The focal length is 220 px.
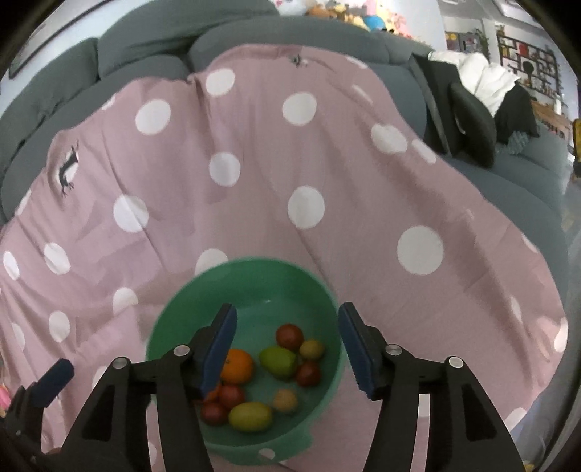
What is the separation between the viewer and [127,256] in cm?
33.5

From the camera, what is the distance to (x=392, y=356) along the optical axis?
0.07m

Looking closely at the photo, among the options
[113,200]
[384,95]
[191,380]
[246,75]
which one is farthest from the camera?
[384,95]

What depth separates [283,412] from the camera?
0.590 ft

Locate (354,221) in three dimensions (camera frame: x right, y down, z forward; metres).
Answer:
(0.099, -0.041, 0.328)

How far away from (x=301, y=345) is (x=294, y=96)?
40.9cm

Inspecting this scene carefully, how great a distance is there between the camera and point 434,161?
0.40 metres

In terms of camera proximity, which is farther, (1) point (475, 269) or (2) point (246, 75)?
(2) point (246, 75)

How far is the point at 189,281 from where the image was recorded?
24.7 centimetres

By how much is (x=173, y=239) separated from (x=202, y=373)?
0.36m

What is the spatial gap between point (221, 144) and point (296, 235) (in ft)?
0.75

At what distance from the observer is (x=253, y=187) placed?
397 mm

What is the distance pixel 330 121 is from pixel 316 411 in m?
0.40

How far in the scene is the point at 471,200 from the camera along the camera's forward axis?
336mm

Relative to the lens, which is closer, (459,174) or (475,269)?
(475,269)

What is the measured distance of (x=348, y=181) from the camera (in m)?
0.33

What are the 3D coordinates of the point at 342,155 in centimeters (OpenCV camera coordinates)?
(8.7, -15.1, 33.5)

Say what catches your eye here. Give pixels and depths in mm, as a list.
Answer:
- cloth [290, 181]: 371 mm
- fruits [277, 361]: 206 mm
